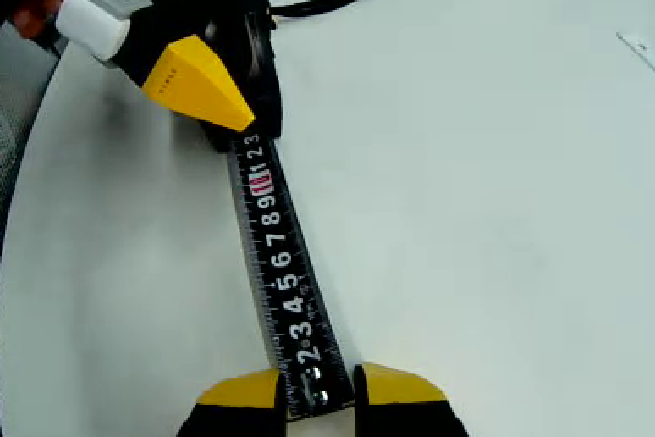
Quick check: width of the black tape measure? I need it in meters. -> ~0.023 metres
